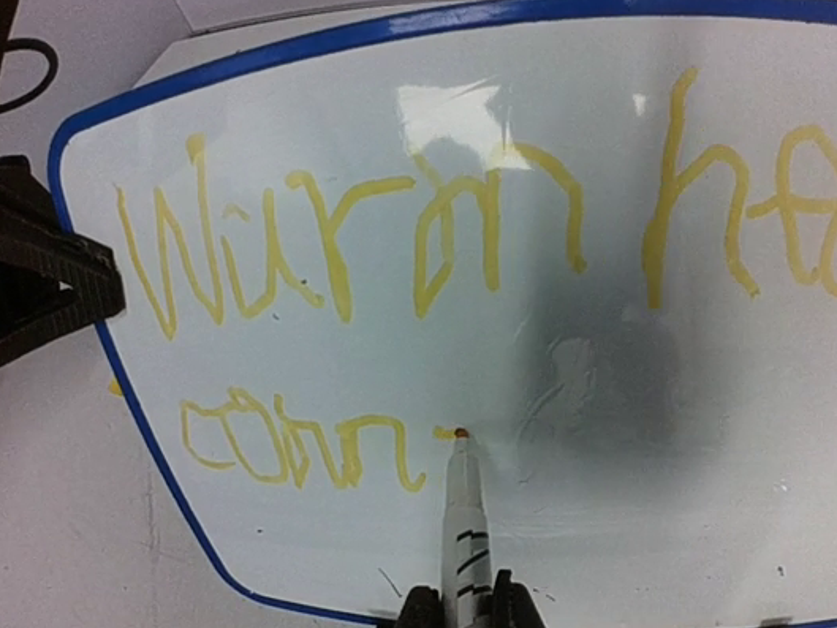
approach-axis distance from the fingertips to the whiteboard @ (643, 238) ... 51 millimeters.
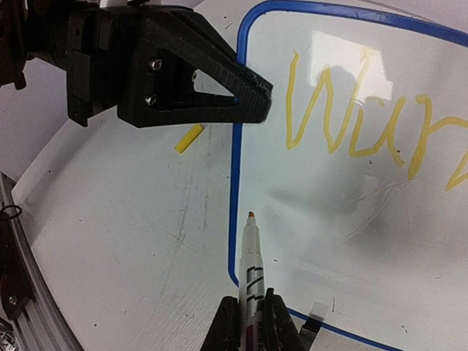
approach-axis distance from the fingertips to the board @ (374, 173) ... 50 millimeters.
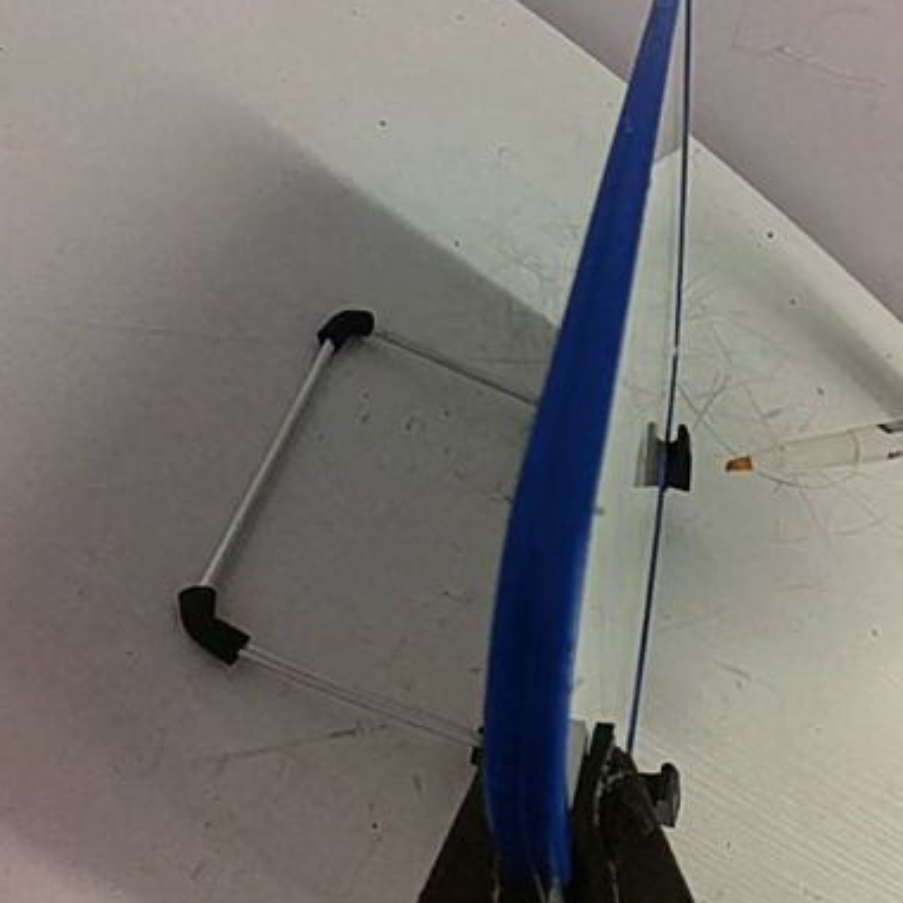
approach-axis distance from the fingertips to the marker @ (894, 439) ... 113 millimeters.
